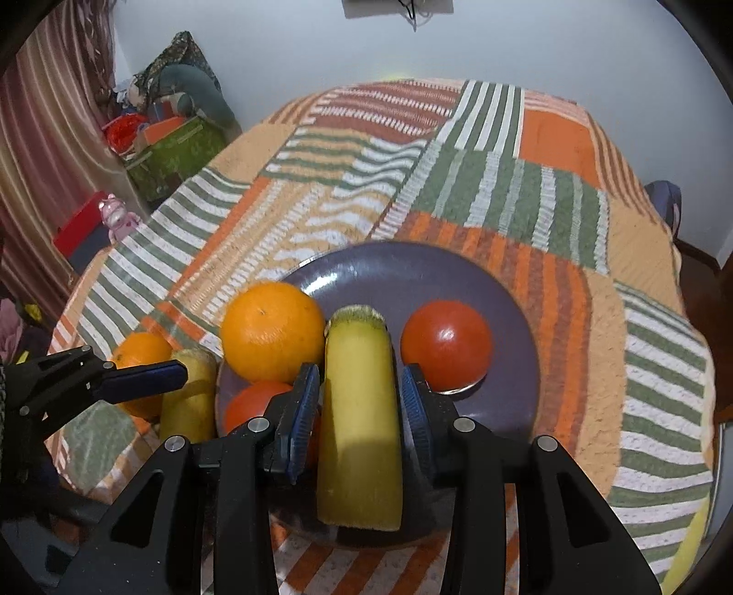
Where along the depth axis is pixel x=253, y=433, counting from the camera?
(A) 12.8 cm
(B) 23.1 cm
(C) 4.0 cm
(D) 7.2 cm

D

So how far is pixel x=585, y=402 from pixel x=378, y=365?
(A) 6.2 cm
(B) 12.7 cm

B

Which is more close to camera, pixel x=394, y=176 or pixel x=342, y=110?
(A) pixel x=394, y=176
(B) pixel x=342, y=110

A

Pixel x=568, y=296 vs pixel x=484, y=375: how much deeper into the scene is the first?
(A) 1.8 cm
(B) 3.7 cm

B

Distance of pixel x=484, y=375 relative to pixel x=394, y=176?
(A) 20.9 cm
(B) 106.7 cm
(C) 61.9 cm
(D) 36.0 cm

A

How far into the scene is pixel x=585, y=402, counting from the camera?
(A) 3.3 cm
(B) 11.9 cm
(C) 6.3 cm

B

